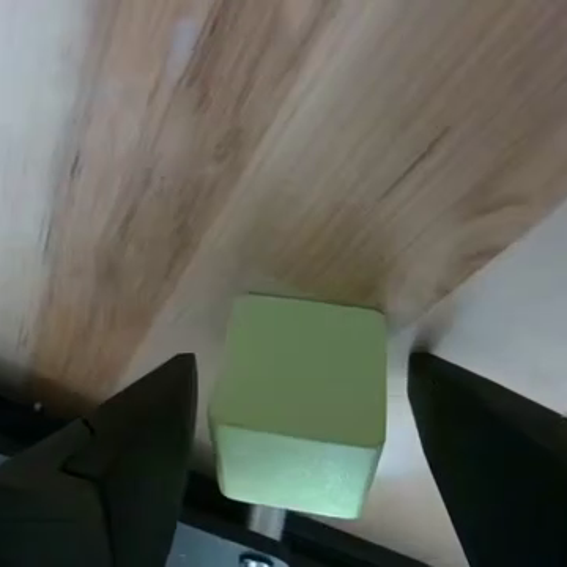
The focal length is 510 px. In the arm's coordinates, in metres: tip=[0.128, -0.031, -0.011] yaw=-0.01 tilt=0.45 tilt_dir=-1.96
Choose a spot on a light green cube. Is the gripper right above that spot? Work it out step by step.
Light green cube: at (303, 400)
Spot straight below the gripper: (304, 377)
Error right in the image ~ 0.001 m
Error up in the image ~ 0.016 m (measured parallel to the ground, though from here the point appears below the landing spot)
Image right, in the arm's axes = (cos(yaw), sin(yaw)) = (cos(-0.01), sin(-0.01)) = (1.000, -0.010)
Image up, in the arm's axes = (-sin(yaw), cos(yaw)) = (0.010, 1.000)
Move = error right * image right + error up * image up = 0.001 * (1.000, -0.010) + 0.016 * (0.010, 1.000) = (0.001, 0.016) m
Target = tip + move = (0.128, -0.031) + (0.001, 0.016) = (0.129, -0.015) m
Distance to move = sqrt(0.001**2 + 0.016**2) = 0.016 m
Lined up (within 0.02 m)? 0.016 < 0.02, so yes
